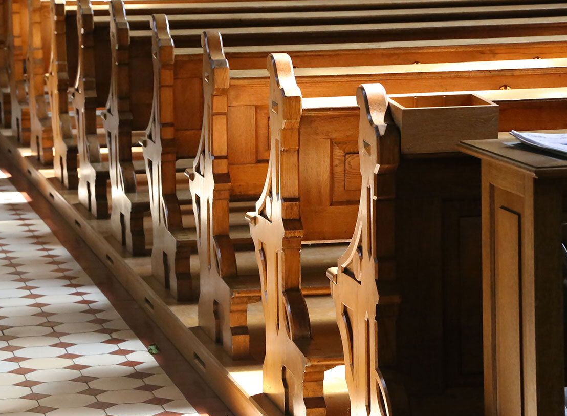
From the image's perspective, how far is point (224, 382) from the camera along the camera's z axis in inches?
276

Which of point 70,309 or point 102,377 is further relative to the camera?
point 70,309

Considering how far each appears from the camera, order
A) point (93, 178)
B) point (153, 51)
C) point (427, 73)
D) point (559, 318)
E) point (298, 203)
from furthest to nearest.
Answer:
point (93, 178) → point (153, 51) → point (427, 73) → point (298, 203) → point (559, 318)

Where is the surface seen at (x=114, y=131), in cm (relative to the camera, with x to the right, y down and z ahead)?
(-93, -42, 1031)

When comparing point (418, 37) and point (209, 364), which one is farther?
point (418, 37)

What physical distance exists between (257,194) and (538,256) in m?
4.01

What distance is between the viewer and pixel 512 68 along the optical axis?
7.07 meters

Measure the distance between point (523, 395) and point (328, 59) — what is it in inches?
183

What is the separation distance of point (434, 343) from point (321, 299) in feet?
8.91

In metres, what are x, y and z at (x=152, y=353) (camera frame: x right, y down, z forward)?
(-0.57, 0.63, 8.16)

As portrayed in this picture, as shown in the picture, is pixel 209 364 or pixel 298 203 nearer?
pixel 298 203

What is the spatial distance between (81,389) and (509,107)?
2283 millimetres

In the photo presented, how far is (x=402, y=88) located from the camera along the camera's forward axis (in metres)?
7.03

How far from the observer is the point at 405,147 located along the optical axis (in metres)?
4.62

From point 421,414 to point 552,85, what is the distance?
2.59 metres

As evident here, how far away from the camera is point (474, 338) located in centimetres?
499

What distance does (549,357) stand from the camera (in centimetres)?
372

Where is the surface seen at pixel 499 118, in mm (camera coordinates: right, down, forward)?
(706, -292, 6138)

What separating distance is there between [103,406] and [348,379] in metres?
1.85

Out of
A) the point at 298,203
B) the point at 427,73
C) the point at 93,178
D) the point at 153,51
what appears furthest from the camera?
the point at 93,178

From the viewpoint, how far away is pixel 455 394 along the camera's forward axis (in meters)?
4.98

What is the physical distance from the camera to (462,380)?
16.4 feet

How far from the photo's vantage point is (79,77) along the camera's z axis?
11.6 m
